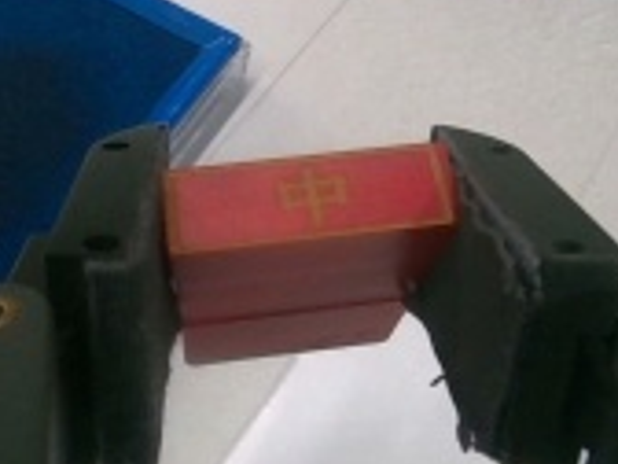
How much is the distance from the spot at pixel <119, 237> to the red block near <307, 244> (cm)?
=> 2.5
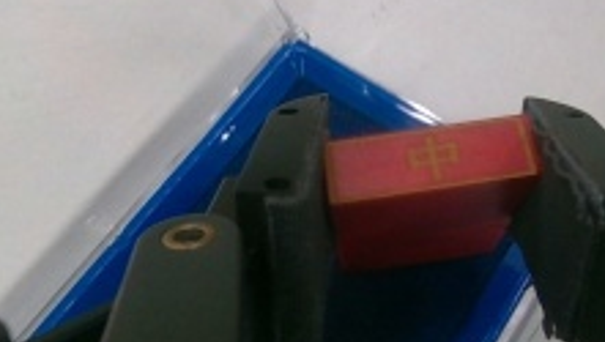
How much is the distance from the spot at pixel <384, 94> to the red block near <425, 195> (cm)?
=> 5.5
